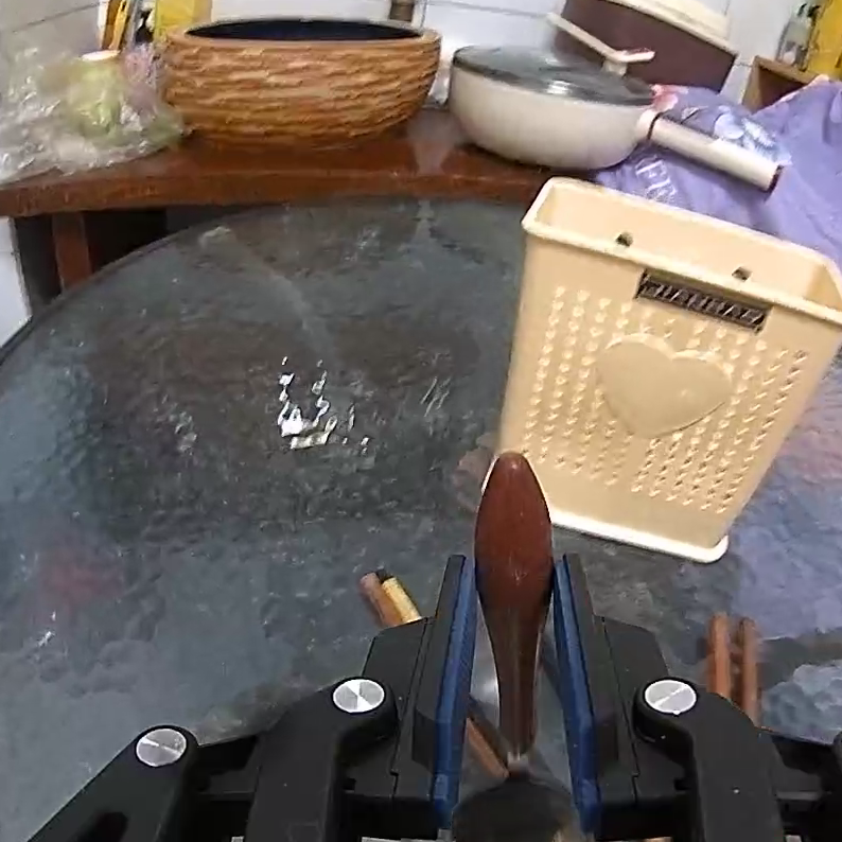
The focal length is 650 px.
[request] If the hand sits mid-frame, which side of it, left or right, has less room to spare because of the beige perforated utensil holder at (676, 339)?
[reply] right
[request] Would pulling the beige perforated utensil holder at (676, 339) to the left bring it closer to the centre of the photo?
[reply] yes
